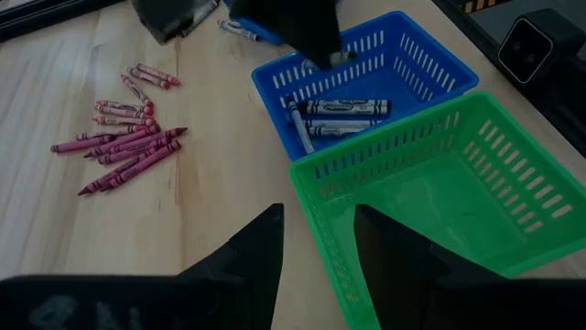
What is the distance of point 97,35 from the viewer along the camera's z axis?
1.568 ft

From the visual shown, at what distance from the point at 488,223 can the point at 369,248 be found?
0.574ft

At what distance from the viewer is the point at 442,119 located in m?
0.217

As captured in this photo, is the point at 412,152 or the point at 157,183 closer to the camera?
the point at 412,152

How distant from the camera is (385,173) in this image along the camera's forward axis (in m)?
0.245

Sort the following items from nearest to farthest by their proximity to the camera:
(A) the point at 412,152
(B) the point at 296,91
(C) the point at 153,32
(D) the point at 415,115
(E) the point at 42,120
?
(C) the point at 153,32 → (D) the point at 415,115 → (A) the point at 412,152 → (B) the point at 296,91 → (E) the point at 42,120

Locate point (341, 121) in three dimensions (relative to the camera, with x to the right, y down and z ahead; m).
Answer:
(0.043, -0.043, 0.278)

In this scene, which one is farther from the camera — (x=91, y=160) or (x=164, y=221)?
(x=91, y=160)

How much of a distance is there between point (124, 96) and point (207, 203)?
216mm

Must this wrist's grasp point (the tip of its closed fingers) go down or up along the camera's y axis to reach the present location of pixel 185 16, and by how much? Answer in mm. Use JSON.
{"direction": "up", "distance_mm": 101}

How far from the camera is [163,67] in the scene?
396mm

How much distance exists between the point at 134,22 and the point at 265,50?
26.1 cm

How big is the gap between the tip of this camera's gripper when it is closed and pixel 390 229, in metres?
0.032

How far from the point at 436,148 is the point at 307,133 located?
0.112 m

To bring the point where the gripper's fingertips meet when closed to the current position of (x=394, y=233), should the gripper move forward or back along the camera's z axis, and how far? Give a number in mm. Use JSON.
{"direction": "back", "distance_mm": 29}

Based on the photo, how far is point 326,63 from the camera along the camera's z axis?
213mm

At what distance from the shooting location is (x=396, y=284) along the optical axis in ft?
0.243

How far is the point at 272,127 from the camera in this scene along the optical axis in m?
0.305

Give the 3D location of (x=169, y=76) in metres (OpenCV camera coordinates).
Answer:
(-0.158, -0.115, 0.374)

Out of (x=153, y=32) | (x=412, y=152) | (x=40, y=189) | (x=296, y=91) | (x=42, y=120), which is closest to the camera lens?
(x=153, y=32)

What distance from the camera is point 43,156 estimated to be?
35.0 cm

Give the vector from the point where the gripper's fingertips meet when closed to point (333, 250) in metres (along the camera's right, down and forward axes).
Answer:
(0.016, 0.037, 0.091)

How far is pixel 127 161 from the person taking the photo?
319mm

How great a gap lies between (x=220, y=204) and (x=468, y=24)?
330mm

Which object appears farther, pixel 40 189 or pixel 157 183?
pixel 40 189

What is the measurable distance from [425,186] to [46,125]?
45.7cm

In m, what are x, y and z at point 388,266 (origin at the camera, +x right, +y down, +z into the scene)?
(0.025, 0.026, 0.078)
